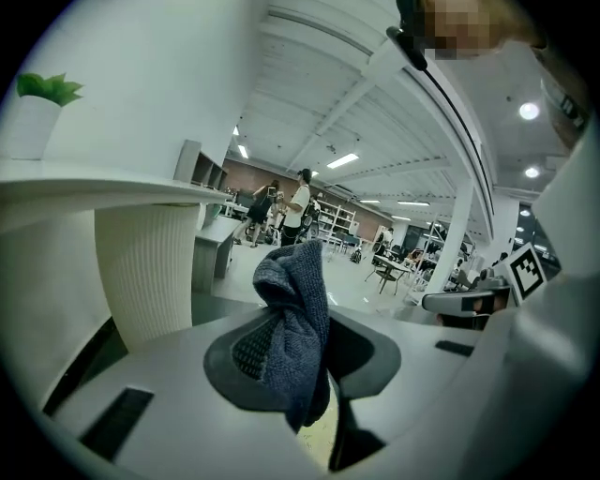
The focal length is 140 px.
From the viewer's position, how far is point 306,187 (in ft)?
7.03

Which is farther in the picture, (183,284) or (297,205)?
(297,205)

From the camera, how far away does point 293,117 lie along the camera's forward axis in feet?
7.68

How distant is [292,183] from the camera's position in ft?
15.81

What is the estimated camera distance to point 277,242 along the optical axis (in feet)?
12.74

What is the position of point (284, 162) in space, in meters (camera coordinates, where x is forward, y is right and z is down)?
(4.670, -0.483, -2.653)

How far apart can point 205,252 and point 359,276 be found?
3.43 meters

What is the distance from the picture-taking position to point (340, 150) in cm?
315.2

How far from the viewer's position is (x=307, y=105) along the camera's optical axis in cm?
191.2

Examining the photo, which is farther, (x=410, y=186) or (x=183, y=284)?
(x=410, y=186)

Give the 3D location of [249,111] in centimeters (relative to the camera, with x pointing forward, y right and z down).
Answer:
(233.5, -102.9, -269.7)

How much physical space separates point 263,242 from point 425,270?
12.812 feet

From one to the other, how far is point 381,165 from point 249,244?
3894 millimetres

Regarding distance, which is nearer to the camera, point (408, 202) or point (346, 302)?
point (346, 302)

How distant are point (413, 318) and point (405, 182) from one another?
3.71 meters

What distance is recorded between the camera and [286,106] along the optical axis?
2.04 m

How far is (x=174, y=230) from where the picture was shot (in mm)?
257
